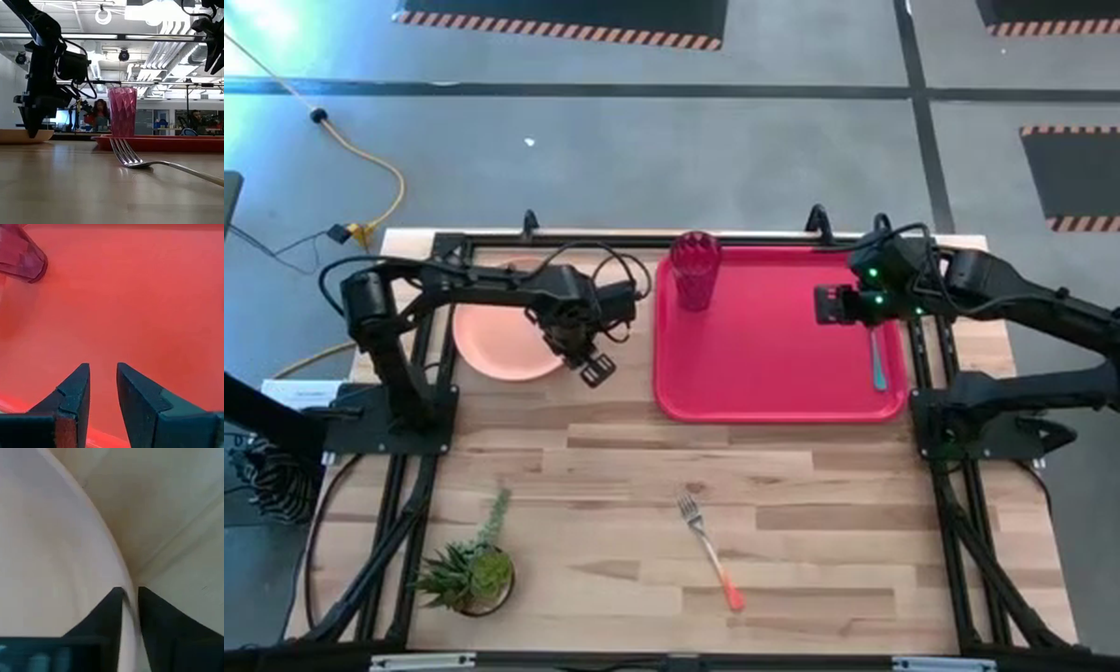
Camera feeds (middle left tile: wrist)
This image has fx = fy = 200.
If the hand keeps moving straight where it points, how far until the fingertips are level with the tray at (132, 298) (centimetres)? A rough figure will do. 20 cm
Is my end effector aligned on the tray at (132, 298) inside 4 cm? no
